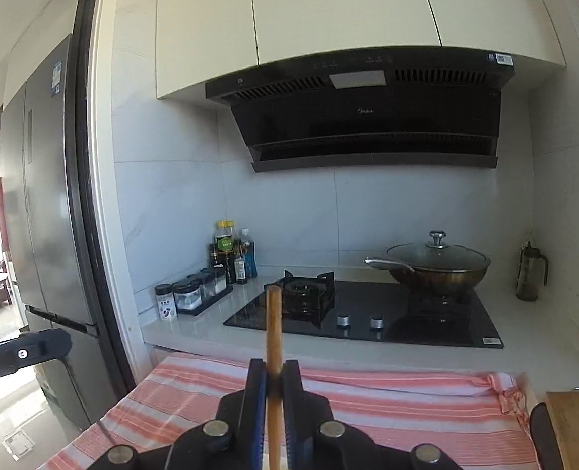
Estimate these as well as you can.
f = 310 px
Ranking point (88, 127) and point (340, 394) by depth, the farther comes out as point (88, 127).
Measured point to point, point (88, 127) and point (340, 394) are 92.2 centimeters apart.
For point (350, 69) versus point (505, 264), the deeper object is point (505, 264).
